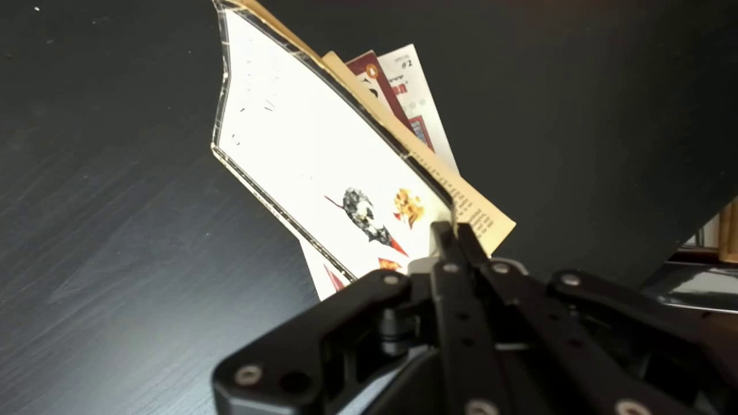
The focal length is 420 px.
Query: Quick one: the spot at 425,208 nearer the lens than the spot at 34,395? Answer yes or no.
Result: Yes
Query: Distance of the spot at 314,370 relative to the spot at 34,395? [cm]
Result: Around 32 centimetres
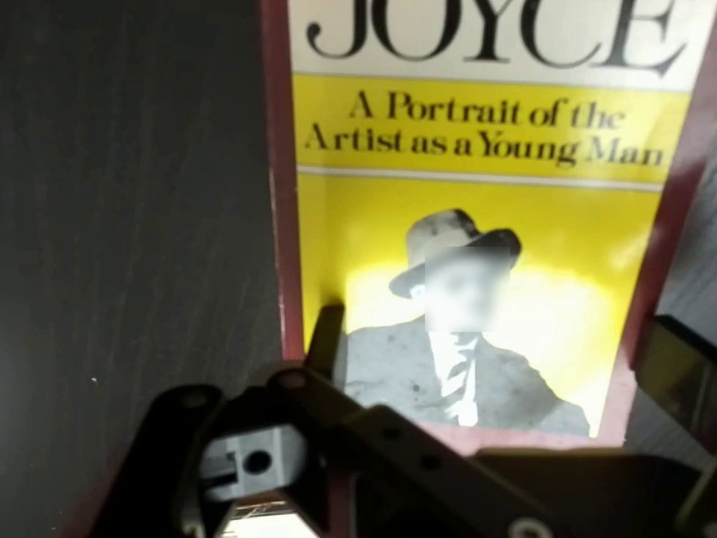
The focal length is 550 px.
Query: Quick one: the spot at 615,26 nearer the lens than the spot at 510,419? Answer yes or no.
Result: Yes
Query: Distance of the spot at 629,498 relative to the spot at 196,434? [cm]
Result: Around 7 centimetres
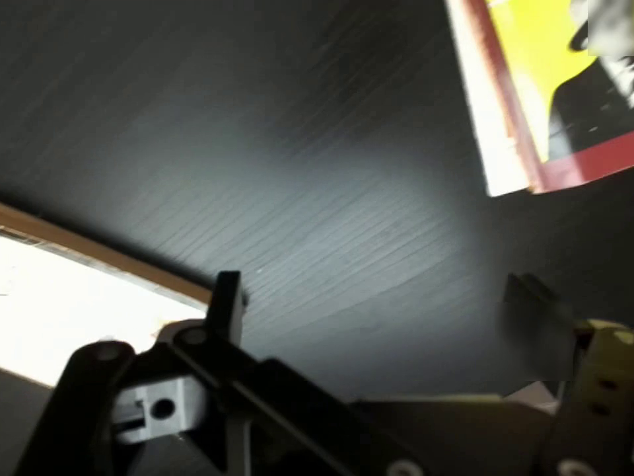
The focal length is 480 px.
Query: Distance of the spot at 396,65 relative to the spot at 609,439? [cm]
Result: Around 22 centimetres
